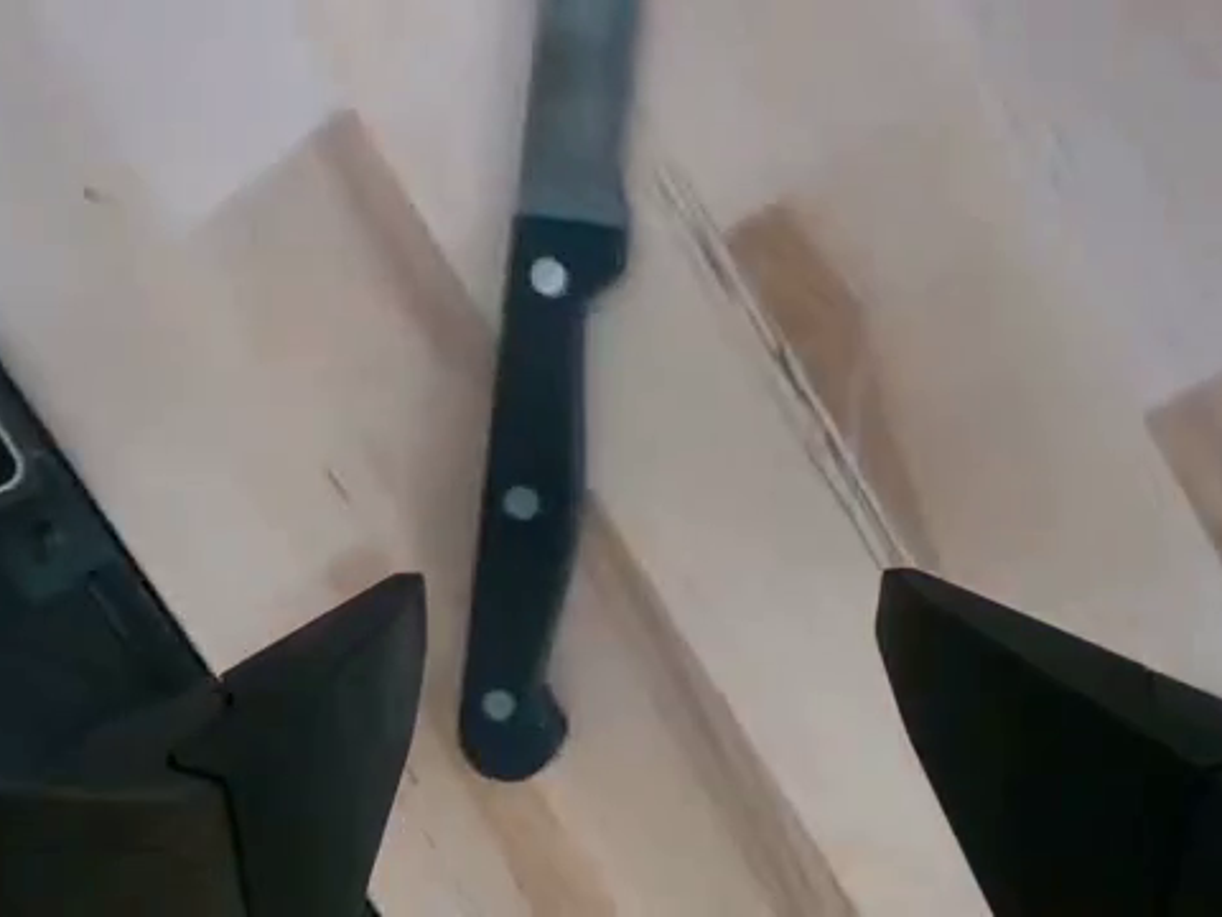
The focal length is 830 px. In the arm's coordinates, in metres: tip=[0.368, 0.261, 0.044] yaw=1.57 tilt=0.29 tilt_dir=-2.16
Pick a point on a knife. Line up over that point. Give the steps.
Knife: at (568, 227)
Where the gripper would land: (710, 509)
Error right in the image ≈ -0.024 m
Error up in the image ≈ 0.051 m
Image right, in the arm's axes = (cos(yaw), sin(yaw)) = (cos(1.57), sin(1.57)) = (0.001, 1.000)
Image up, in the arm's axes = (-sin(yaw), cos(yaw)) = (-1.000, 0.001)
Move = error right × image right + error up × image up = -0.024 × (0.001, 1.000) + 0.051 × (-1.000, 0.001) = (-0.051, -0.024) m
Target = tip + move = (0.368, 0.261) + (-0.051, -0.024) = (0.317, 0.237) m
Distance to move = √((-0.051)² + (-0.024)²) = 0.056 m
Lined up already (within 0.02 m)? 0.056 ≥ 0.02, so no
